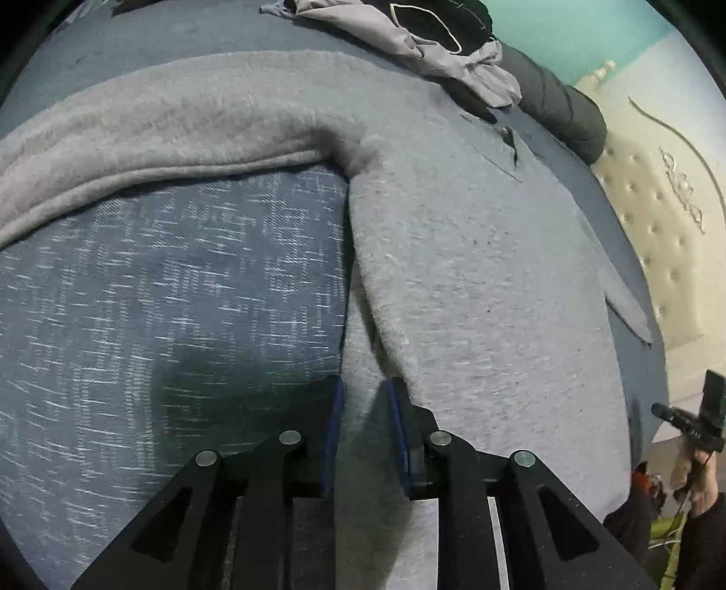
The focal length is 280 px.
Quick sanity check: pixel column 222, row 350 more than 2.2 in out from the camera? Yes
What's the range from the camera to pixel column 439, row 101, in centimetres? 26.2 cm, roughly.
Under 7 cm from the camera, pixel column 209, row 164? No
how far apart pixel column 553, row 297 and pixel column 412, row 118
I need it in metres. That's roughly 0.203 m.
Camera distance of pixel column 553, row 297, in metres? It's 0.211 m away.
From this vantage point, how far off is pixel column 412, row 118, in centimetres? Somewhere near 20.0 cm.
